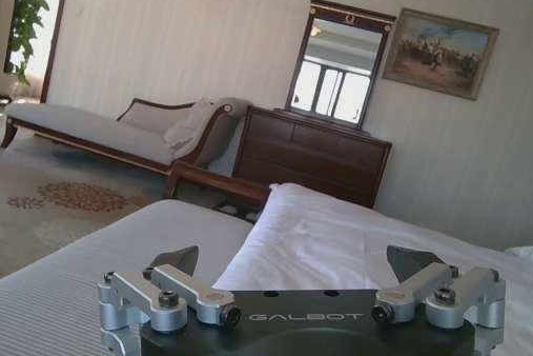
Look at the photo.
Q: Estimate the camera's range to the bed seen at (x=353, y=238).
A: 1.26 meters
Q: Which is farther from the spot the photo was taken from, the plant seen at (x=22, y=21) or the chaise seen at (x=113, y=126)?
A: The plant
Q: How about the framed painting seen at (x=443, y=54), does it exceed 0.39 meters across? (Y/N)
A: Y
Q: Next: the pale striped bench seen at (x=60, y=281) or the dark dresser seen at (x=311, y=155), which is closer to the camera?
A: The pale striped bench
